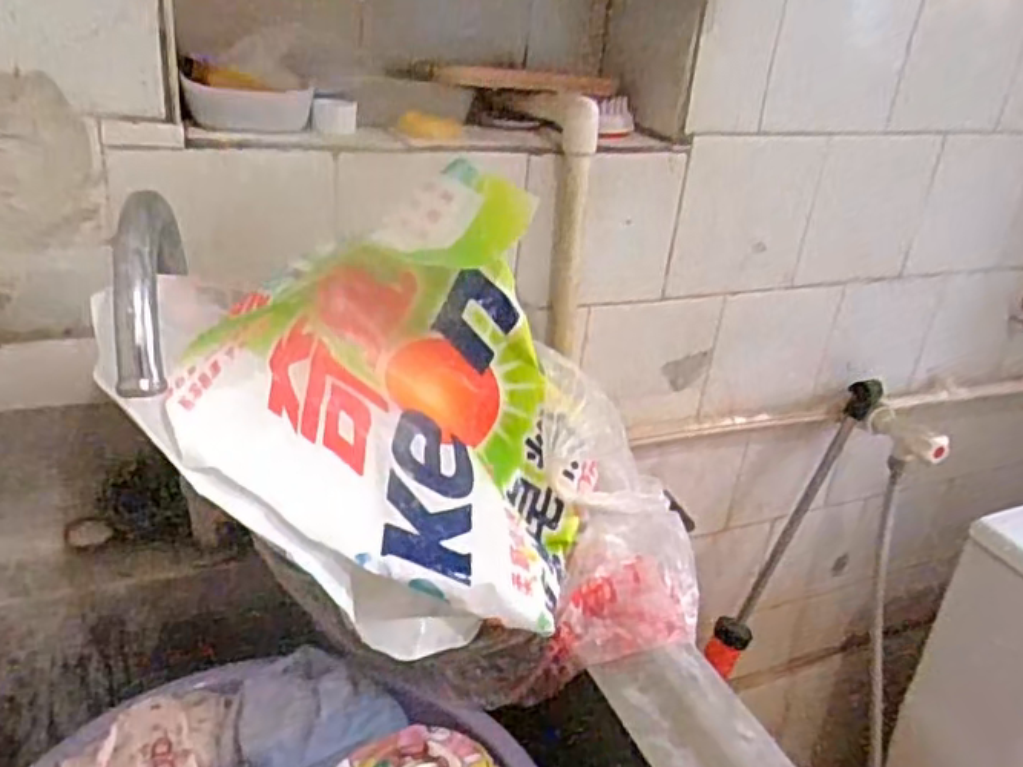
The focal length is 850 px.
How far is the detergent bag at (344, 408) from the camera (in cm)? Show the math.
Endpoints: (457, 159), (457, 647)
Real size: about 30.1 cm
Apparent size = 647 - 159 = 488 px
Depth = focal length * real size / apparent size = 850 * 30.1 / 488 = 52.4 cm
